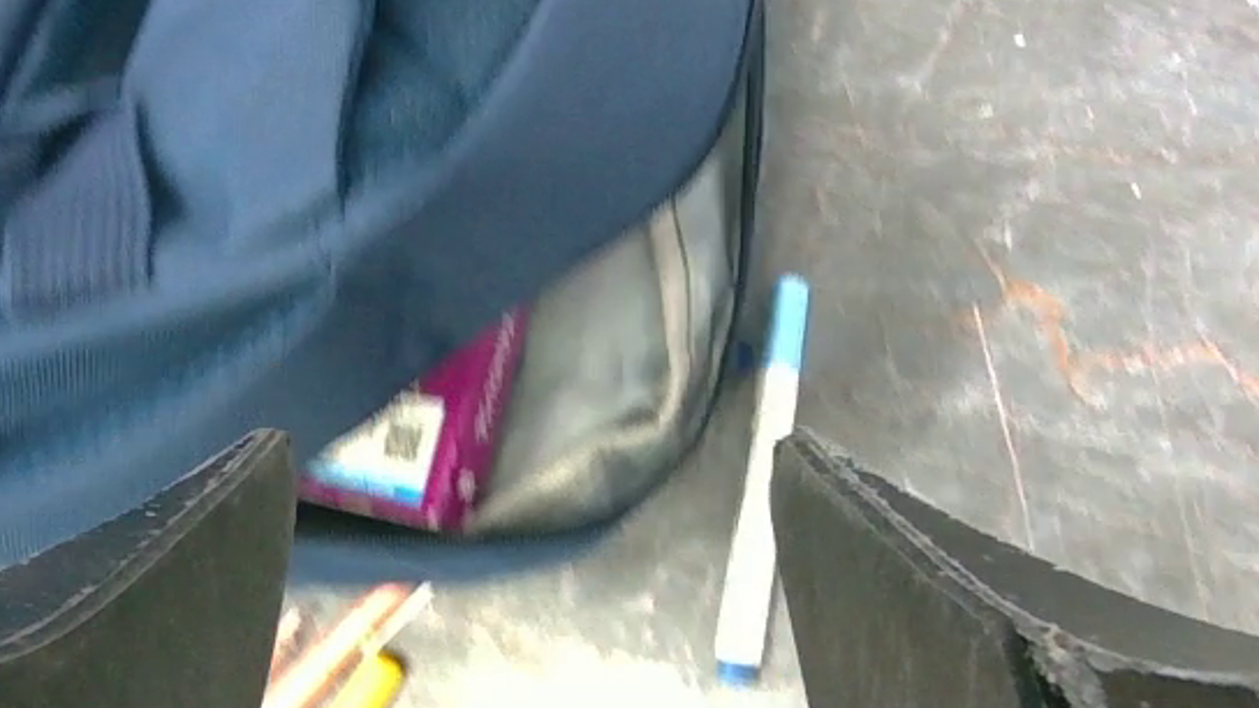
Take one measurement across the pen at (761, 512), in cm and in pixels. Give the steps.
Actual size ~ 12.1 cm
Opposite edges: (732, 683), (802, 280)
Apparent size = sqrt((802 - 732)**2 + (683 - 280)**2) = 409 px
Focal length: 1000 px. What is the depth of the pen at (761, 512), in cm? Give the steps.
Depth = focal length * actual size / apparent size = 1000 * 12.1 / 409 = 29.6 cm
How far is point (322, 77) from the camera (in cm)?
19.4
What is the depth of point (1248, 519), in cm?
25.9
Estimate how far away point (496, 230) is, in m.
0.20
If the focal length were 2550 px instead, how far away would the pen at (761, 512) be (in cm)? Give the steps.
Depth = focal length * actual size / apparent size = 2550 * 12.1 / 409 = 75.4 cm
